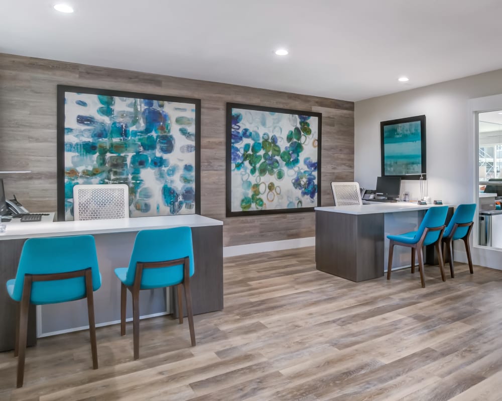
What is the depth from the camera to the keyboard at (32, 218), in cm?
323.8
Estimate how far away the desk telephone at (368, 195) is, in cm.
602.3
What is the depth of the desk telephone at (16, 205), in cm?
339.5
